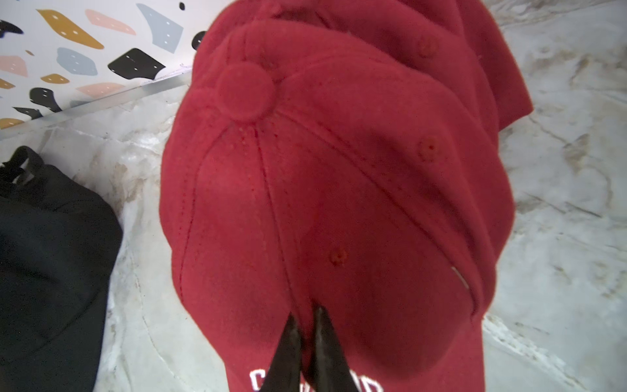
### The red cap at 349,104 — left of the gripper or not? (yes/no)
no

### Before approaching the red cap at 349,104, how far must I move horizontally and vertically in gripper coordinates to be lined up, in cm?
The gripper should go 1.4 cm right and 8.0 cm up.

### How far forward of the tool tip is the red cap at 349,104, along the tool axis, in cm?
About 2.3 cm, forward only.

